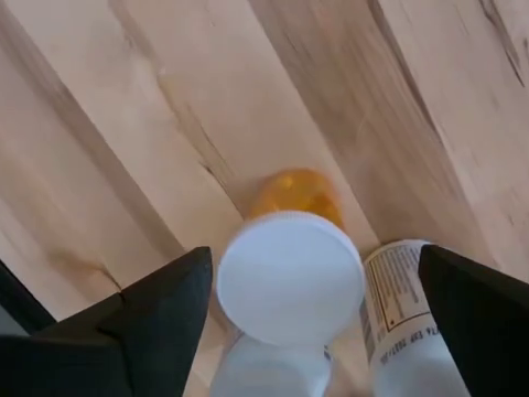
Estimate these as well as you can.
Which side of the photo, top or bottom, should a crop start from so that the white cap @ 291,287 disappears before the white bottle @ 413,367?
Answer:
top
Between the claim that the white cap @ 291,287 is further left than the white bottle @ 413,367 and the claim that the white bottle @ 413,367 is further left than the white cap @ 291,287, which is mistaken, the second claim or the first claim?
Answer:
the second claim
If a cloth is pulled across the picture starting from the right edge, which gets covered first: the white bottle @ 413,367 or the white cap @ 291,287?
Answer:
the white bottle
